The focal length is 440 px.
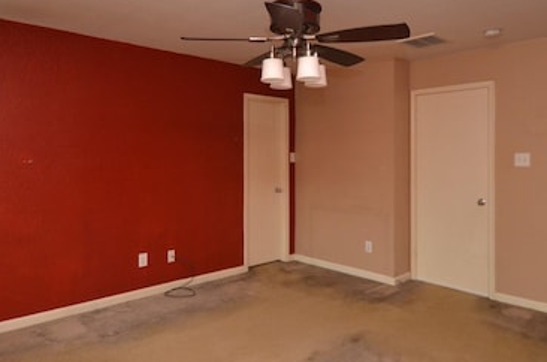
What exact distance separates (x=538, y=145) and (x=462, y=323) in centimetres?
173

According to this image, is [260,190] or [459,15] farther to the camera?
[260,190]

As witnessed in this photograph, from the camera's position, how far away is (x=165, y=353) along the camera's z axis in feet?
10.8

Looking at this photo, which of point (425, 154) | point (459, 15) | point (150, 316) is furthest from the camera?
point (425, 154)

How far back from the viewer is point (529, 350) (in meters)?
3.25

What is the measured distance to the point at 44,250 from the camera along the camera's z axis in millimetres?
3792

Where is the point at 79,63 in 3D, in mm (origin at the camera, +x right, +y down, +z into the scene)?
(-1714, -1051, 3851)

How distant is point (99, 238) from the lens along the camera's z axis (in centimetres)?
411

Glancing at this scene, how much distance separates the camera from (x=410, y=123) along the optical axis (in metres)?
4.85

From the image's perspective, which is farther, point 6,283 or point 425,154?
point 425,154

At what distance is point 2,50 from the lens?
3.44 m

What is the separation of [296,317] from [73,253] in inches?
79.5

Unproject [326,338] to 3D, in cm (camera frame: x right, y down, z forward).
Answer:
(41, 119, 349)

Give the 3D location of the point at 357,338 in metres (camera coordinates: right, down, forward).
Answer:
(0.65, 1.19, 3.48)

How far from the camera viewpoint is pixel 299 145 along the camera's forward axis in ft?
18.7

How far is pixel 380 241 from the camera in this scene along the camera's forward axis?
4.90m

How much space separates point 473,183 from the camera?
14.6 ft

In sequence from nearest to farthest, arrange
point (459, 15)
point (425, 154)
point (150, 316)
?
point (459, 15), point (150, 316), point (425, 154)

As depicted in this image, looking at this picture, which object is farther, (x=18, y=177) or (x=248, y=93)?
(x=248, y=93)

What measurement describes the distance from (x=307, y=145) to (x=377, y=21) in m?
2.47

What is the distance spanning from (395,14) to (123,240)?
124 inches

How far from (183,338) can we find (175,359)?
0.33m

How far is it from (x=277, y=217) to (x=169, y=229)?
1.60 meters
